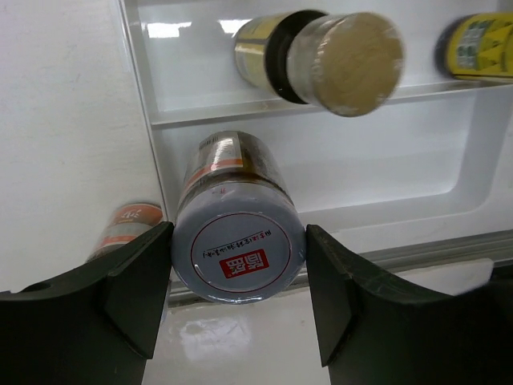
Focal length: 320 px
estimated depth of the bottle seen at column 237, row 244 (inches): 5
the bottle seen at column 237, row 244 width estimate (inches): 2
